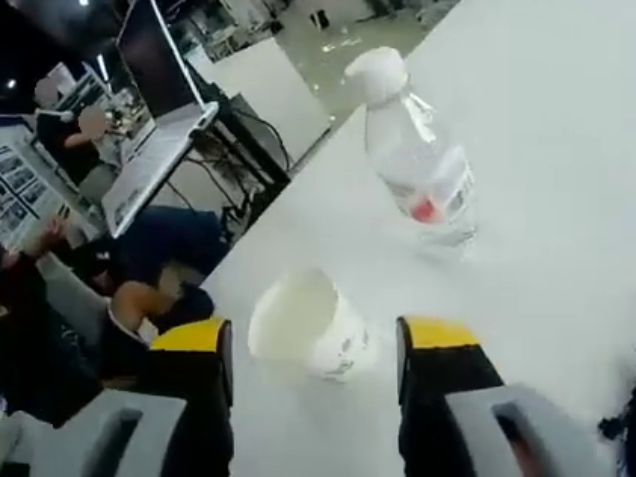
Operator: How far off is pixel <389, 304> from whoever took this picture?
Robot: about 26.1cm
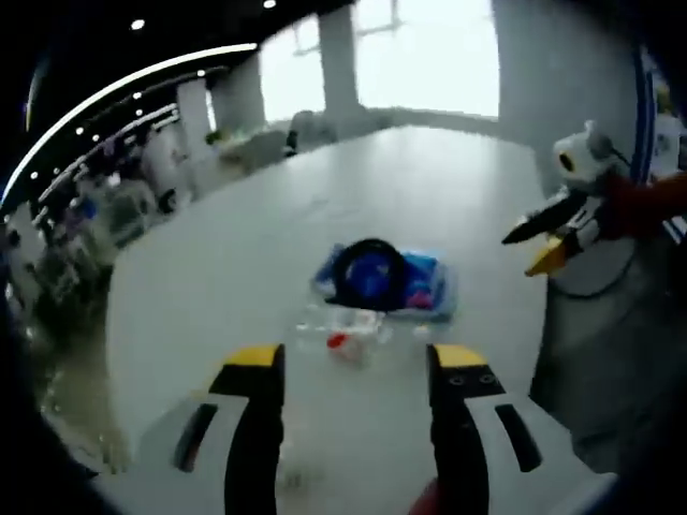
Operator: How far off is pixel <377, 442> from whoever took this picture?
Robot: about 17.1cm
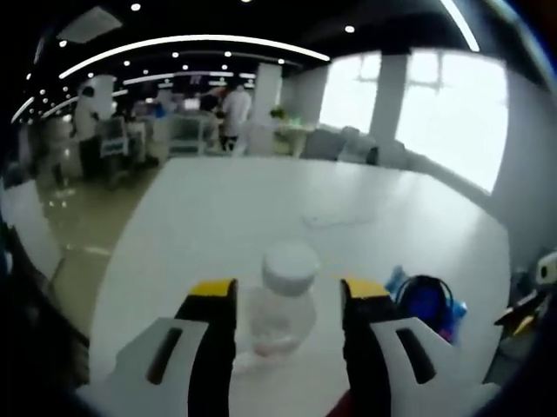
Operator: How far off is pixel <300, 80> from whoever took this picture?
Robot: about 450.8cm
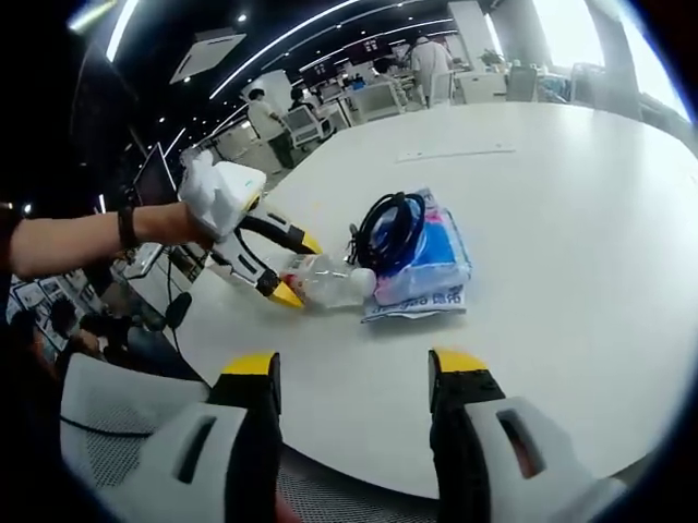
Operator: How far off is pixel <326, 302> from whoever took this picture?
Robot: about 26.1cm
